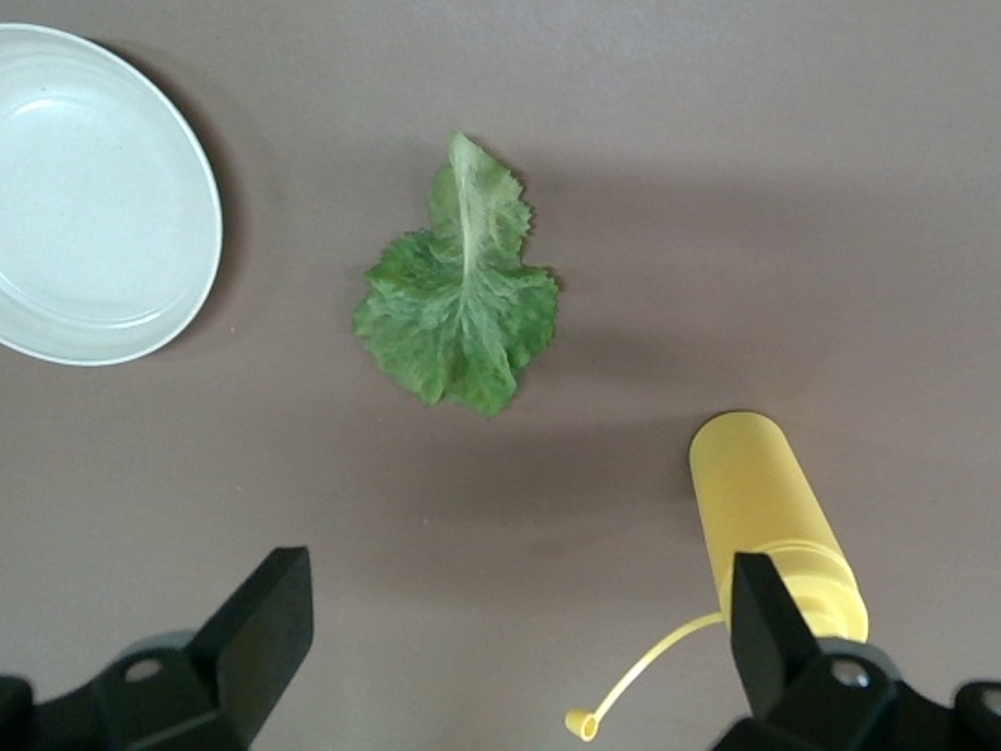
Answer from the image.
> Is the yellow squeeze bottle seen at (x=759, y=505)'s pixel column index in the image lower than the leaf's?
no
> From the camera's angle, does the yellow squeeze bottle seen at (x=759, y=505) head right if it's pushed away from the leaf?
yes
